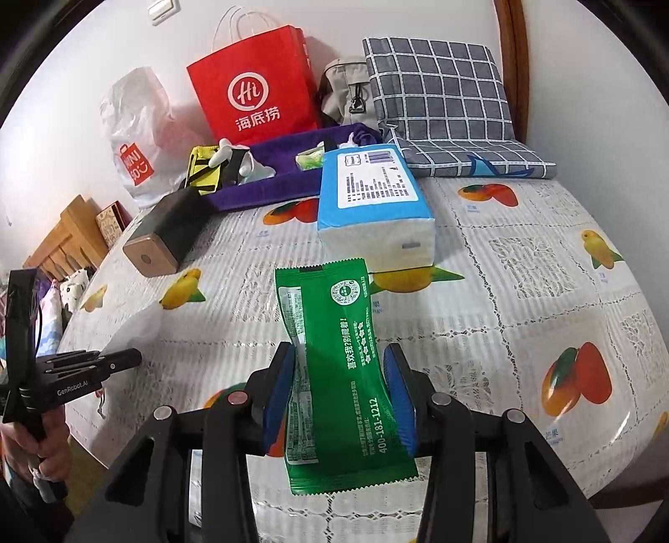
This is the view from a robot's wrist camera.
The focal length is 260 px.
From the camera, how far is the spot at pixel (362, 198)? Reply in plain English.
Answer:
The depth is 19.7 cm.
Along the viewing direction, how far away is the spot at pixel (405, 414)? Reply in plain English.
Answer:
Around 7.8 cm.
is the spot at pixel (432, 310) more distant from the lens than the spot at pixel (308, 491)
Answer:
Yes.
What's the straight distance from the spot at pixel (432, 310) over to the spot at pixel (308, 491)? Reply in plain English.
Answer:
Estimated: 15.0 cm.
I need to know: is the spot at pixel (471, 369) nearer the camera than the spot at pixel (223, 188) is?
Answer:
Yes.
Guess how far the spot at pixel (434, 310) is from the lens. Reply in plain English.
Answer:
Approximately 18.5 cm.
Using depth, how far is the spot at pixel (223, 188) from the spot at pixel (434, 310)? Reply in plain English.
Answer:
Straight line: 35.1 cm.
